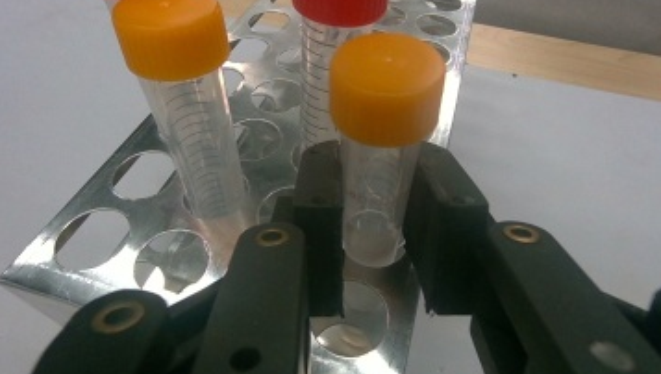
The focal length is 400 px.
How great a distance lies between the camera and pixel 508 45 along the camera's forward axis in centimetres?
33.9

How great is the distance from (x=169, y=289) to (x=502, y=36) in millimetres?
357

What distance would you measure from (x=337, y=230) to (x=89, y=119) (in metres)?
0.23

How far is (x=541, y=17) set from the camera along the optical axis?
177.3 centimetres

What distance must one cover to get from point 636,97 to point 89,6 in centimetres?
41.8

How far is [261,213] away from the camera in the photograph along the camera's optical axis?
4.08 inches

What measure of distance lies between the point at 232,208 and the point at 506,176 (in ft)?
0.56

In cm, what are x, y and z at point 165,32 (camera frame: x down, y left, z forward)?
(-2.9, 3.0, 7.5)

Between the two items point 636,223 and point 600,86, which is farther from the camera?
point 600,86

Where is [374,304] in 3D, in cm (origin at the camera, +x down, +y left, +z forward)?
(2.9, -1.1, 10.0)

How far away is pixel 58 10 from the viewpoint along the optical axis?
317 mm

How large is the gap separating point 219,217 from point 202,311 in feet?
0.15

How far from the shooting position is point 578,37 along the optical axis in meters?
1.68

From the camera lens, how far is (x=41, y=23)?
30.4 cm

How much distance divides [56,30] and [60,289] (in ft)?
0.91

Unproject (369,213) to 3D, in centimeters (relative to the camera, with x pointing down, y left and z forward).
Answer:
(0.5, -0.8, 8.1)

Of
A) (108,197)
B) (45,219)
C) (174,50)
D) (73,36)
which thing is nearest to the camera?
(174,50)

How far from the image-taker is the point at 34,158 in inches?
8.75

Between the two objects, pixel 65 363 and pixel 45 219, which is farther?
pixel 45 219

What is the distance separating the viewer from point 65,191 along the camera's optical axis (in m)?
0.21

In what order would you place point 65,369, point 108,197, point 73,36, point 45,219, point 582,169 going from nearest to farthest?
1. point 65,369
2. point 108,197
3. point 45,219
4. point 582,169
5. point 73,36

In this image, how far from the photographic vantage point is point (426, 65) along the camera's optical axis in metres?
0.06
